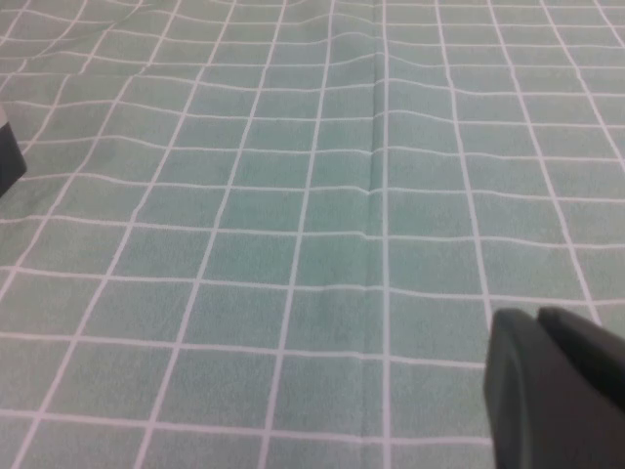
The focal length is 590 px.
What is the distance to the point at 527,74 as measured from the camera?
0.445 metres

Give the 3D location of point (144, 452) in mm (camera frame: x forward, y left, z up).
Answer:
(233, 63, -83)

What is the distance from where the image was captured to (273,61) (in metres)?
0.474

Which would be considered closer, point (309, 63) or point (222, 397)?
point (222, 397)

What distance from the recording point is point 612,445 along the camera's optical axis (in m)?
0.066

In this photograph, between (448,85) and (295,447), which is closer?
(295,447)

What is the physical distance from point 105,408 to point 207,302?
0.221 ft

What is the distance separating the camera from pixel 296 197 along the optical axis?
0.347 metres

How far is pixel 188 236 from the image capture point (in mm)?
325

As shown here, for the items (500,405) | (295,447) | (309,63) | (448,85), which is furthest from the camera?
(309,63)

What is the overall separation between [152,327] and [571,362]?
8.68 inches

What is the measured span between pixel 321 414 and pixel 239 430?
0.034 m

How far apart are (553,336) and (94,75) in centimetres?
43.6

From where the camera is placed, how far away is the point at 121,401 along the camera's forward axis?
0.250 metres

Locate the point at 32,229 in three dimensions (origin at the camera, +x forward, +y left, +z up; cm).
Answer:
(33.1, 15.2, 0.7)

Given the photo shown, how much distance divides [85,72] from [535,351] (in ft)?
1.463

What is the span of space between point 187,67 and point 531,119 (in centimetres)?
26.0

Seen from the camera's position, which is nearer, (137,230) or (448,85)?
(137,230)

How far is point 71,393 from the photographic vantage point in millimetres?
254

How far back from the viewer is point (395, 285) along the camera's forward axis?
29.3 centimetres

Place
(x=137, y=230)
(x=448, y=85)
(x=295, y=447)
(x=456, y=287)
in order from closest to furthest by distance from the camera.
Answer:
(x=295, y=447), (x=456, y=287), (x=137, y=230), (x=448, y=85)

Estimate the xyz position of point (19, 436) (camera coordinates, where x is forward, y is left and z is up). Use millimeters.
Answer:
(240, 115, -79)

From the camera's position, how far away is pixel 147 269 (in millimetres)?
307
